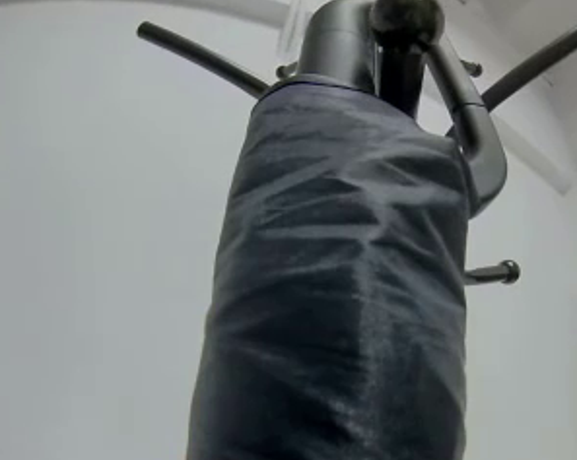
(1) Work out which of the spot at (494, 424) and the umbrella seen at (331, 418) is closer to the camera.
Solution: umbrella seen at (331, 418)
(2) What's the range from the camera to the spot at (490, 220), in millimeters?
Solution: 767
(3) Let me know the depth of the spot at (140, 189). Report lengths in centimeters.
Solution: 50.1
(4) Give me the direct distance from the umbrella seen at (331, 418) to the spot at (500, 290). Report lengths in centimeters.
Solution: 84.0
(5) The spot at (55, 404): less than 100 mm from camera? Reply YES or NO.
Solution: NO
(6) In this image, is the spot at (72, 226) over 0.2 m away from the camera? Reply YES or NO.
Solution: YES
